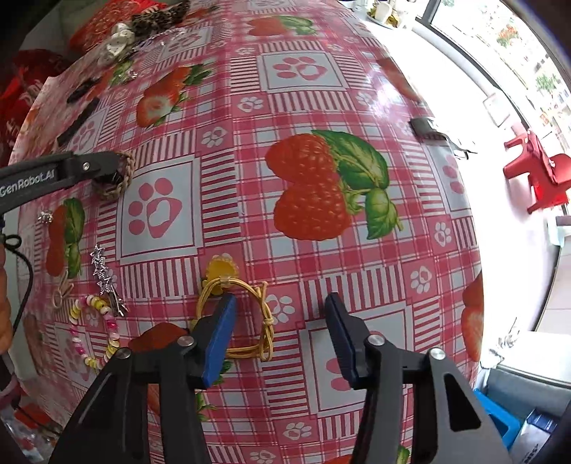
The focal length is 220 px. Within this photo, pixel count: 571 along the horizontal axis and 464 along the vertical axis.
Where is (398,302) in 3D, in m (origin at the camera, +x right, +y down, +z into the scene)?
(0.076, 0.038, 0.123)

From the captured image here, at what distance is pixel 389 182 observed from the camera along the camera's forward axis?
13.6 centimetres

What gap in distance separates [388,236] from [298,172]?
0.072m

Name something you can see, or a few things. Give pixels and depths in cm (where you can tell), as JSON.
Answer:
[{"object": "beaded bracelet", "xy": [92, 328]}, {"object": "yellow elastic hair tie", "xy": [237, 314]}, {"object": "star clip", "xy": [103, 275], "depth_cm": 12.5}]

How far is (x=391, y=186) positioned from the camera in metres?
0.135

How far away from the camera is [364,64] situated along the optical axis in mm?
157

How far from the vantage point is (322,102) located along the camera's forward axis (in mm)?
146

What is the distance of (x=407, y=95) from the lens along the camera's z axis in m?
0.152

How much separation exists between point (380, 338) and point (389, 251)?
7.0 cm

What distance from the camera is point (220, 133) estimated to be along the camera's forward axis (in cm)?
14.2

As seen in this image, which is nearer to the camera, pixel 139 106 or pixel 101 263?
pixel 101 263

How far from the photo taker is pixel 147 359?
0.065 meters

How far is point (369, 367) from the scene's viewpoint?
6.6cm

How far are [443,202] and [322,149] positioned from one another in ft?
0.339

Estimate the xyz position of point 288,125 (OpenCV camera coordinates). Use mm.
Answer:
(7, -86, 142)

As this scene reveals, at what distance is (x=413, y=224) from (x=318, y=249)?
0.071 meters

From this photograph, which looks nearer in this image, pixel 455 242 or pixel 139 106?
pixel 455 242
